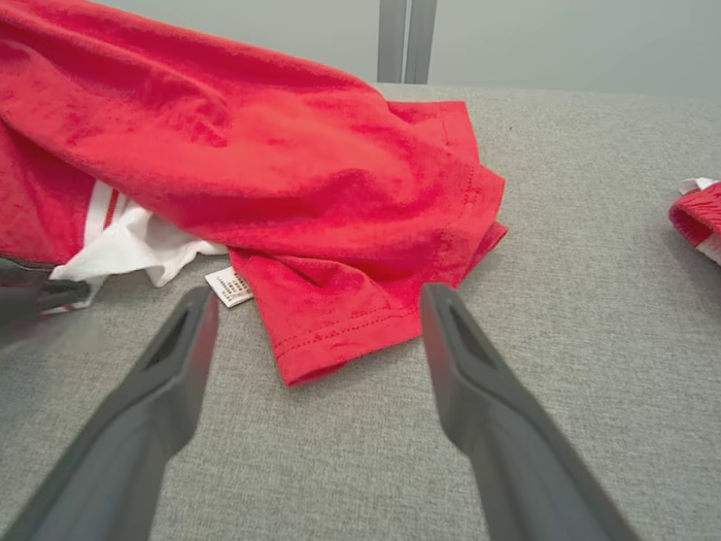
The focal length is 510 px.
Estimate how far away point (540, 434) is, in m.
0.070
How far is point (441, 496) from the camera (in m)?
0.184
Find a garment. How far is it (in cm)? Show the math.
Location: (177, 129)
Edge pixels: (160, 286), (227, 39)
Span in the image = sqrt((227 - 160)^2 + (286 - 39)^2) = 256 px
Real span ≈ 14.4 cm
Depth = focal length * real span / span in the image = 510 * 14.4 / 256 = 28.7 cm
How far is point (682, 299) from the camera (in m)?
0.238
